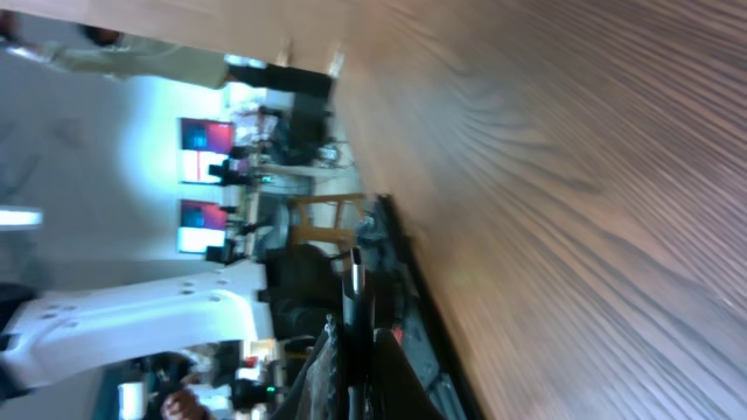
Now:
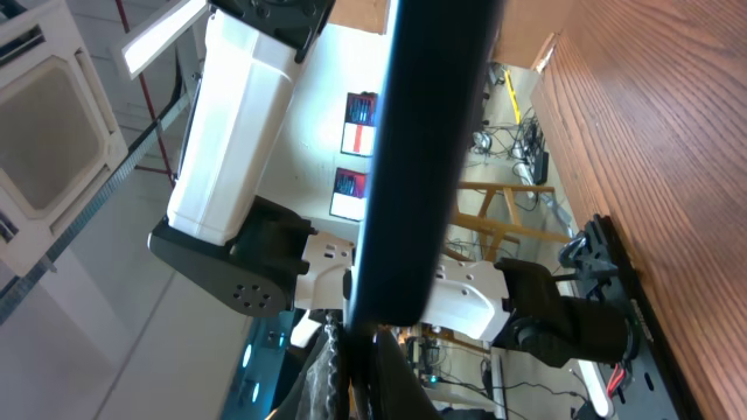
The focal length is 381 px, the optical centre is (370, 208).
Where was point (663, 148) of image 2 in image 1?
[414, 127]
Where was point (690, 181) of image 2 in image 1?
[431, 151]
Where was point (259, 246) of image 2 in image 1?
moved
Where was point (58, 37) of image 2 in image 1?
out of view
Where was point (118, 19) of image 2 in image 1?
out of view
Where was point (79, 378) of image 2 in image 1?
out of view
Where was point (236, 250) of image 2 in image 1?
moved
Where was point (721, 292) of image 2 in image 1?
[457, 241]
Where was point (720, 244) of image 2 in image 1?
[453, 200]
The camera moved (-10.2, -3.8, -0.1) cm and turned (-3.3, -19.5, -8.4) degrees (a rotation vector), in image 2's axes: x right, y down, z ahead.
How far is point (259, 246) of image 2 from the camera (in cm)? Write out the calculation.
Match in image 1: it moved, so can't triangulate
Estimated depth ≈ 32.8 cm
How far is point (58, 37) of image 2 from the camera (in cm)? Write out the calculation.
Match in image 1: out of view, so can't triangulate
Estimated depth ≈ 209.1 cm
